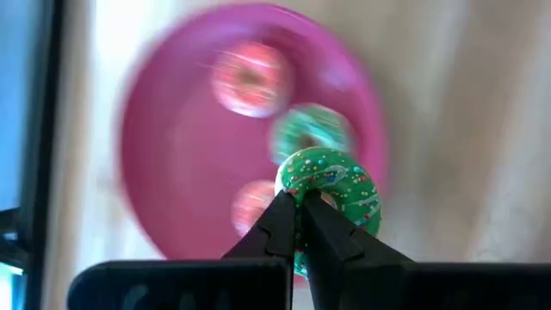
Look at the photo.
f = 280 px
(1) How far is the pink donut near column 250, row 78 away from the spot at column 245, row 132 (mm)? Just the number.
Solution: 40
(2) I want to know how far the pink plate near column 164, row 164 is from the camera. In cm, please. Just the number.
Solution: 22.9
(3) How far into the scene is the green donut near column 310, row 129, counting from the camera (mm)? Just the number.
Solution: 178
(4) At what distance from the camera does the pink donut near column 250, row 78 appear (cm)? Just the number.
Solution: 18.7
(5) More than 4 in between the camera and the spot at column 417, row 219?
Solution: yes
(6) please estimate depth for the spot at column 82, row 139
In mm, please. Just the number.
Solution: 262
